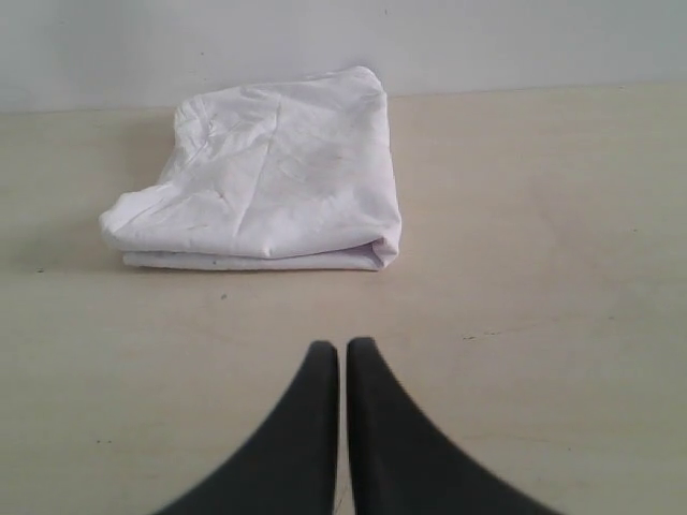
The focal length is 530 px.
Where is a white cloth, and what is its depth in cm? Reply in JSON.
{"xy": [277, 177], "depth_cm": 46.8}
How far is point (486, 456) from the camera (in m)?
0.277
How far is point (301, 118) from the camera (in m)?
0.554
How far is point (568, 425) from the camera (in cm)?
28.7
